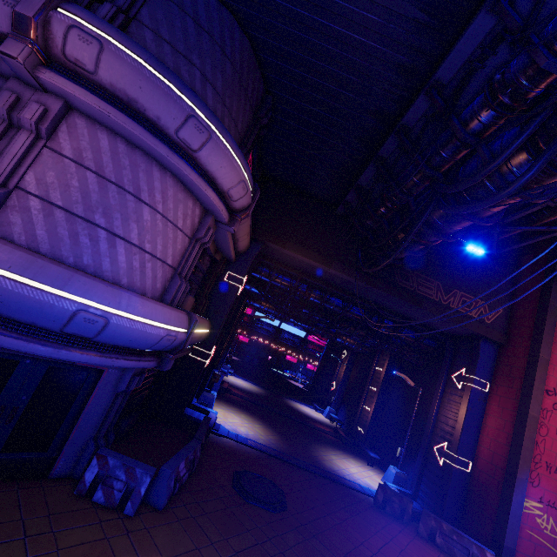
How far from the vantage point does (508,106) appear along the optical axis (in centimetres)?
604

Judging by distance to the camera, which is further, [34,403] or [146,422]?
[146,422]

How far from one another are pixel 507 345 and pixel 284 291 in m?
11.9

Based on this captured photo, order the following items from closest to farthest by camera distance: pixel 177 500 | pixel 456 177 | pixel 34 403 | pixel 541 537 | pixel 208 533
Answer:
pixel 34 403
pixel 208 533
pixel 177 500
pixel 456 177
pixel 541 537

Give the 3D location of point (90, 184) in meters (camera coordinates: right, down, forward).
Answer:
(-4.01, -1.99, 5.93)

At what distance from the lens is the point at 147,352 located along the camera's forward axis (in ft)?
23.7

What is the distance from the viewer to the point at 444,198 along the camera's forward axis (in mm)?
8641

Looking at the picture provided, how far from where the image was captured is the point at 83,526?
570 cm

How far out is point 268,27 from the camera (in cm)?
772

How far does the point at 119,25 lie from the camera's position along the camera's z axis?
6137 mm

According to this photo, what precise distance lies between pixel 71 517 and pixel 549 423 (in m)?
17.0

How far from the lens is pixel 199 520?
284 inches

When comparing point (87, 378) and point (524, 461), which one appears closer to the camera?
point (87, 378)

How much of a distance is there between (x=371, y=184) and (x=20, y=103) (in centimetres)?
1087

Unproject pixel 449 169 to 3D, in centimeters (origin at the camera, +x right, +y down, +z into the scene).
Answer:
(521, -333, 848)

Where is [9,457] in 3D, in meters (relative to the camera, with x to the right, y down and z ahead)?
(-5.82, 3.86, 6.02)

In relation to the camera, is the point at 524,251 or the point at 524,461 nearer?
the point at 524,461

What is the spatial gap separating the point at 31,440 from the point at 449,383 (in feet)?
59.3

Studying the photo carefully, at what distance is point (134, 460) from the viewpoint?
6.99 meters

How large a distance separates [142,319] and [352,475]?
14963 mm

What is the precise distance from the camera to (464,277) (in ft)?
48.9

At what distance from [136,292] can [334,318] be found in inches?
496

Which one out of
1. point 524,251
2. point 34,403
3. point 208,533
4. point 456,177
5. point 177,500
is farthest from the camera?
point 524,251
